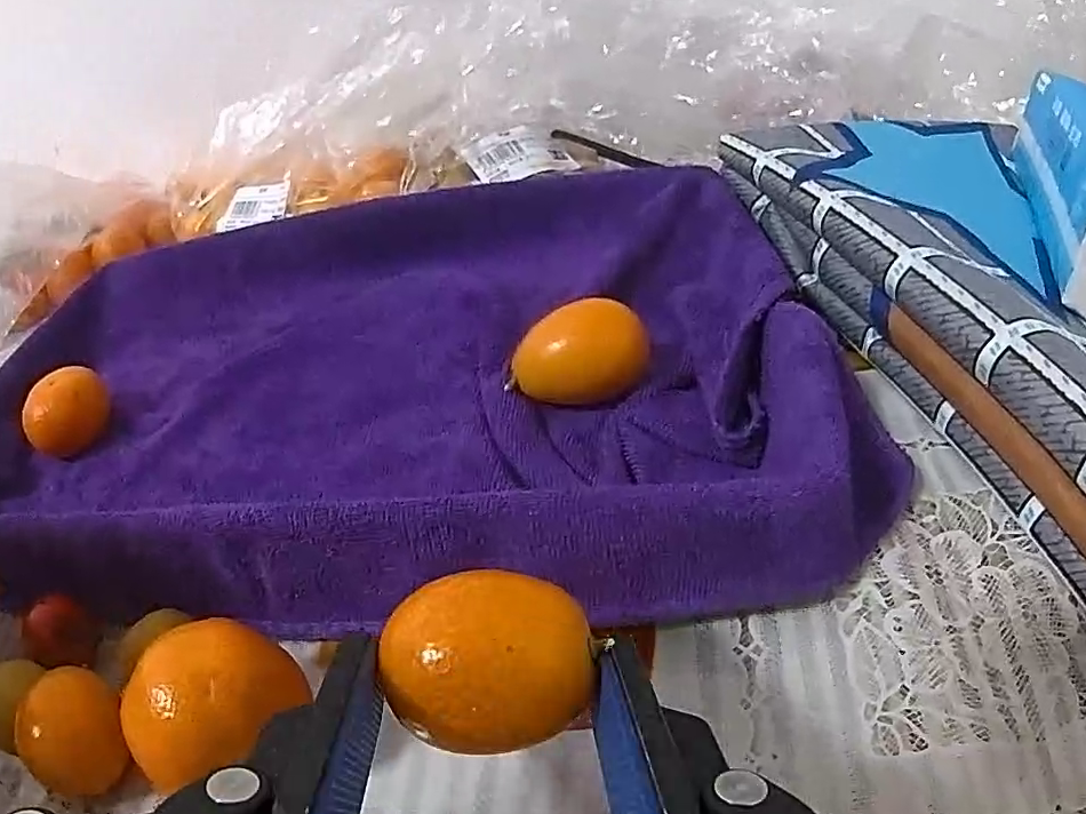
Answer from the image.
Operator: To get to the towel at (317, 443) in this view, which way must the oval orange fruit at (488, 654) slide, left or right?
Robot: left
Operator: So to get the towel at (317, 443) to the oval orange fruit at (488, 654), are we moving it closer to the camera or farther from the camera?
Robot: closer
Operator: In the displayed image, does the towel at (317, 443) lie down or up relative to the oval orange fruit at (488, 654)?
Robot: up
Operator: Would you say the oval orange fruit at (488, 654) is narrower than 0.8 inches? Return a boolean.
Robot: false
